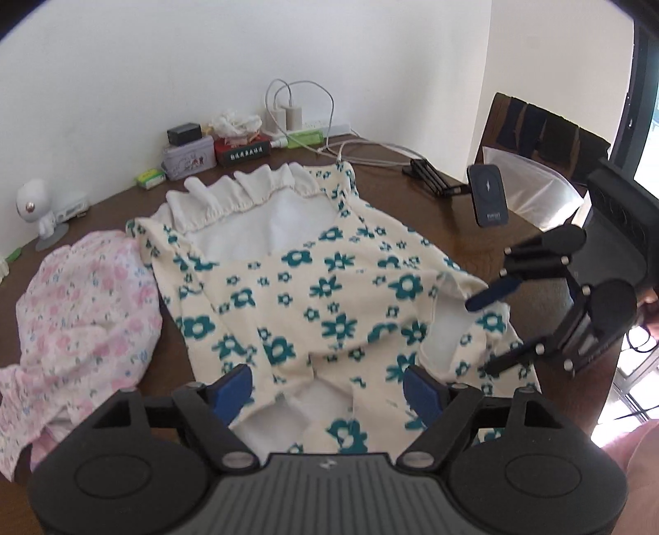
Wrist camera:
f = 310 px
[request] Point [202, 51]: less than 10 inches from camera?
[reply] No
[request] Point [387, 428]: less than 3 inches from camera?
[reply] No
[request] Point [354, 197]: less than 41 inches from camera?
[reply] Yes
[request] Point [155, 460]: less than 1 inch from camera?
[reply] No
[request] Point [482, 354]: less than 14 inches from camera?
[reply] Yes
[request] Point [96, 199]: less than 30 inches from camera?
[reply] Yes
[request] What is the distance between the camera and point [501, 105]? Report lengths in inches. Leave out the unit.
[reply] 27.5
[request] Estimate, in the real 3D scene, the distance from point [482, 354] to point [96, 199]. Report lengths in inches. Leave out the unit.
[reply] 28.5
